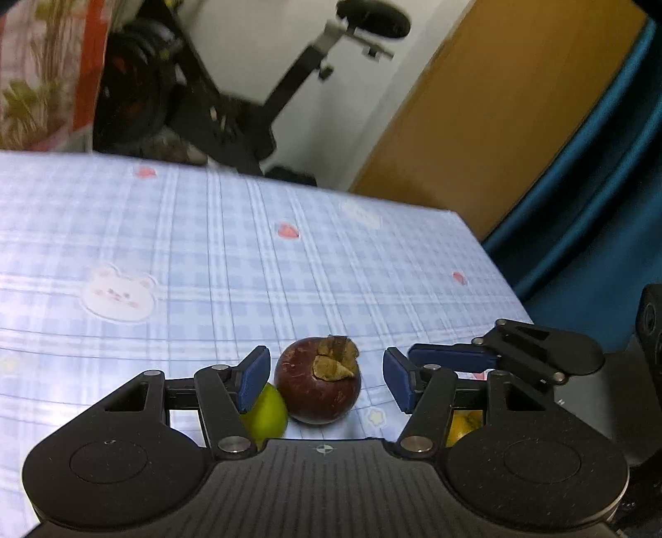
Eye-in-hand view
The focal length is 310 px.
> Work out how far pixel (x=129, y=84) is from the camera's viewpoint. [inches]
It's about 25.6 inches away.
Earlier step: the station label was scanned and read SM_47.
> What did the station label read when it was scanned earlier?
The station label read SM_47.
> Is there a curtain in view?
Yes, a blue curtain hangs on the right.
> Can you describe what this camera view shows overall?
A black gripper with blue-tipped fingers reaches over a table covered with a pale blue checked cloth, where a dark purple-brown fruit sits near a green one. A second gripper comes in from the right, close to something yellow. An exercise bike, a brown panel and a blue curtain are in the background.
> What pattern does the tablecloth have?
Pale blue and white checks with small cartoon prints
